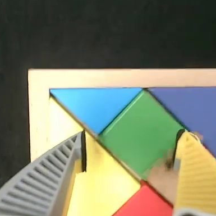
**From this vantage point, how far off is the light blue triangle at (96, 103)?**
About 137 mm

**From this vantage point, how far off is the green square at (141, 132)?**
About 141 mm

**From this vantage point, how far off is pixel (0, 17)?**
About 124 mm

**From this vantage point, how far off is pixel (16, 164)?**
About 136 mm

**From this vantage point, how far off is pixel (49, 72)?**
About 129 mm

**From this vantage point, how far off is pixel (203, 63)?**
About 138 mm

